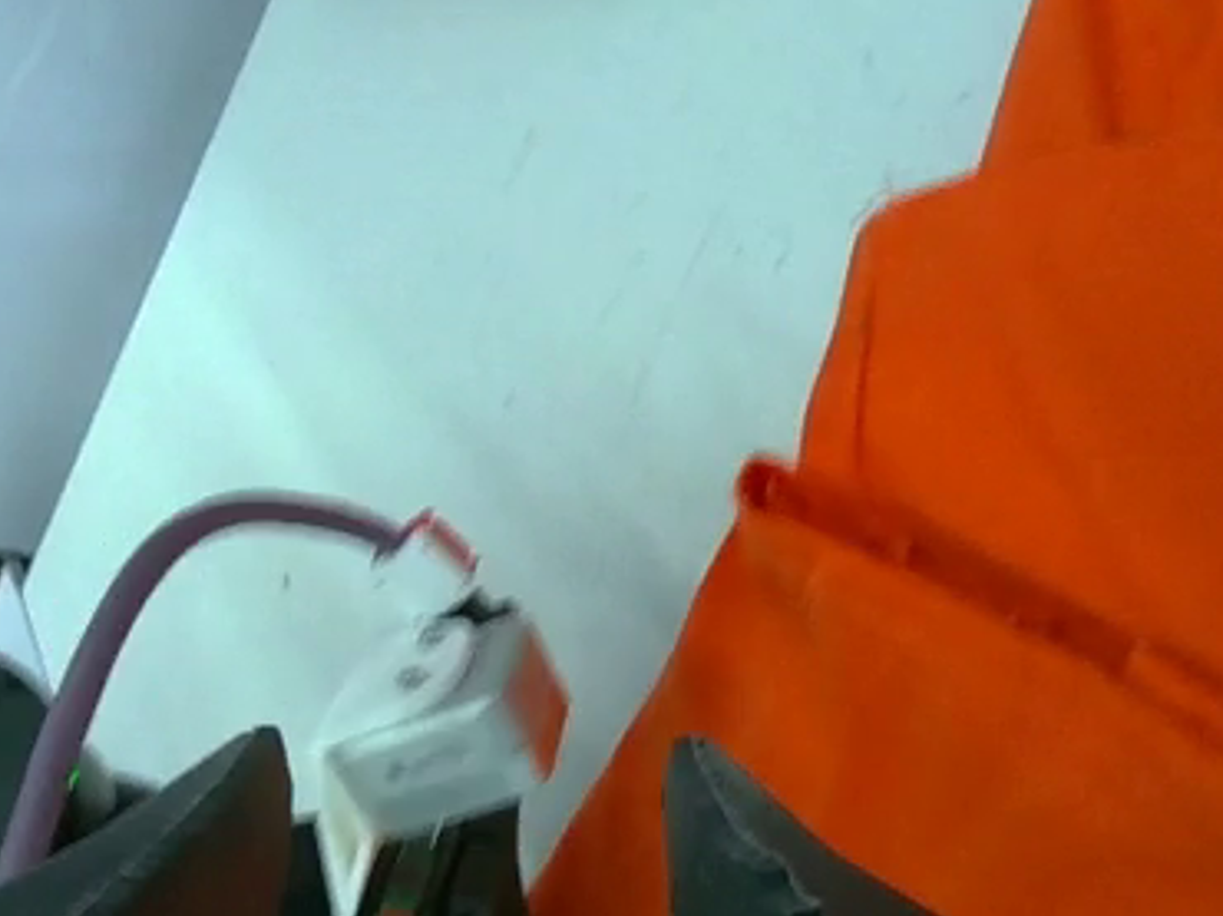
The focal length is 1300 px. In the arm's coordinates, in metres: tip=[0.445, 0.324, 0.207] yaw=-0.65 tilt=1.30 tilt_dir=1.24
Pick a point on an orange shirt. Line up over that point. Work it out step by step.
Orange shirt: at (1191, 467)
Going straight down, the gripper lands at: (1145, 853)
Error right in the picture: about 0.020 m
Error up in the picture: about 0.077 m
Picture right, in the arm's axes = (cos(yaw), sin(yaw)) = (cos(-0.65), sin(-0.65)) = (0.796, -0.605)
Picture up, in the arm's axes = (-sin(yaw), cos(yaw)) = (0.605, 0.796)
Move = error right * picture right + error up * picture up = 0.020 * (0.796, -0.605) + 0.077 * (0.605, 0.796) = (0.063, 0.049) m
Goal = tip + move = (0.445, 0.324) + (0.063, 0.049) = (0.508, 0.373) m
Length of the move = sqrt(0.063^2 + 0.049^2) = 0.080 m
Already lined up (within 0.02 m)? 0.080 >= 0.02, so no
